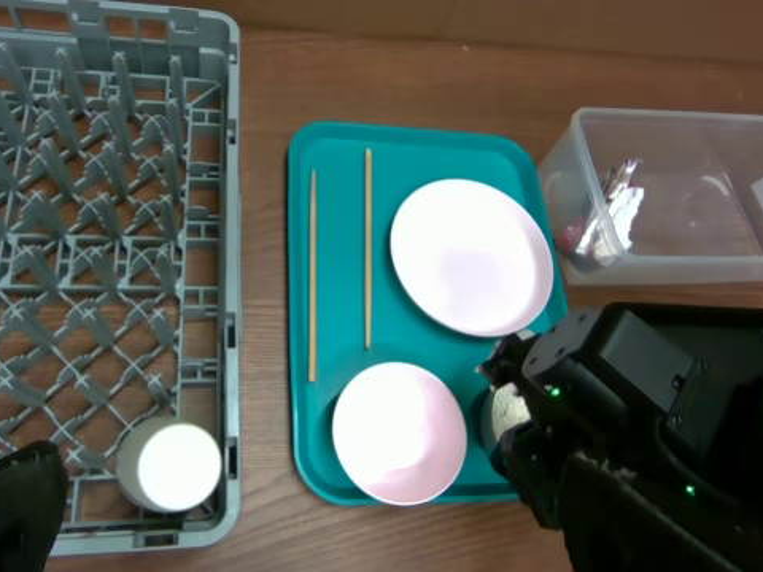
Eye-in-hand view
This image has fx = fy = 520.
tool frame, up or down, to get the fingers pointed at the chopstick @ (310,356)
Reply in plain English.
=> It's down.
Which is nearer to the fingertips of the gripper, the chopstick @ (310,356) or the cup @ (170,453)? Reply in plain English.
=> My pick is the cup.
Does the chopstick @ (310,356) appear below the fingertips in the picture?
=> No.
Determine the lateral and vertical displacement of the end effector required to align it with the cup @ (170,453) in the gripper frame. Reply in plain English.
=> Shift 97 mm left and 182 mm down.
